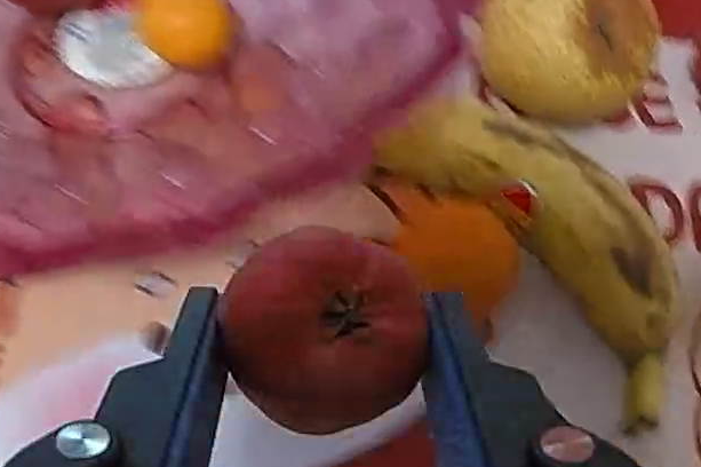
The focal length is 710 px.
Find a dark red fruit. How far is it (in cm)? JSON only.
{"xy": [326, 346], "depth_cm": 10.0}
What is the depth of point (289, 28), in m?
0.276
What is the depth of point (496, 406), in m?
0.085
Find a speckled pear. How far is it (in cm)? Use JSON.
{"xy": [570, 31], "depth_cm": 22.6}
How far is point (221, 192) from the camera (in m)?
0.169
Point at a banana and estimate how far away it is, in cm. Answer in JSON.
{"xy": [558, 212], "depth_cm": 21.0}
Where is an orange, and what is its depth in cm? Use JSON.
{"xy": [455, 258], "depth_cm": 19.7}
